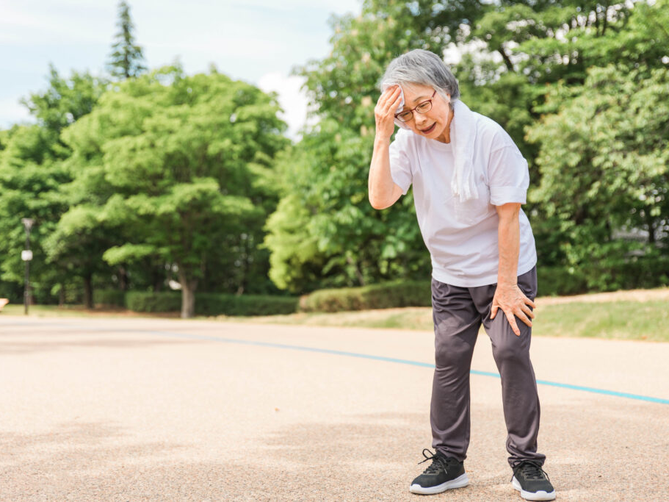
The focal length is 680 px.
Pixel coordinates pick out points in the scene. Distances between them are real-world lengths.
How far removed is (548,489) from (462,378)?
0.56m

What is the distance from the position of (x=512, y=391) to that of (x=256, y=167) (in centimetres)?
2682

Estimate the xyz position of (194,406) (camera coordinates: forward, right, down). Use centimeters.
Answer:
(503, -103, 115)

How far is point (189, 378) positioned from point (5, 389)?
5.25ft

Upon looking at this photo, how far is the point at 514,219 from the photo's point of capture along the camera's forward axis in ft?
8.93

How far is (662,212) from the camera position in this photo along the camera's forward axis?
20.0 metres

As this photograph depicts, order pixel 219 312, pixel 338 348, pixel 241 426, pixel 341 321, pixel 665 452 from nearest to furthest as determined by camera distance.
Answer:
pixel 665 452
pixel 241 426
pixel 338 348
pixel 341 321
pixel 219 312

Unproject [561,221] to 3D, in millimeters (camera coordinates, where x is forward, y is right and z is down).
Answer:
(19455, 6552, -848)

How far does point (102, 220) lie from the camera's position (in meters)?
29.1

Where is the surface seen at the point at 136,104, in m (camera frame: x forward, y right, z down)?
(27.26, -7.87, -5.85)

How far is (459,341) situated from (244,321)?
19.3m

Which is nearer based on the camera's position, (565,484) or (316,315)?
(565,484)

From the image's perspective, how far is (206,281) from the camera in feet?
113

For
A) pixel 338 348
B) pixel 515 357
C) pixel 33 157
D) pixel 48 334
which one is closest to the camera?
pixel 515 357

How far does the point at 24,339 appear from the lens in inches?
487

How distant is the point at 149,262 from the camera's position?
1426 inches

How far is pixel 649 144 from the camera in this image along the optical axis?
15.5 m

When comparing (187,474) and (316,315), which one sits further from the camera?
(316,315)

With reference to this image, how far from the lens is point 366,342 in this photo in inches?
450

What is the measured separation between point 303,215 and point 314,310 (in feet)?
12.2

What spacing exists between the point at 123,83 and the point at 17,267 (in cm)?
1270

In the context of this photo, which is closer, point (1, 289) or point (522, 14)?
point (522, 14)

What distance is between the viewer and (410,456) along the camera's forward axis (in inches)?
136
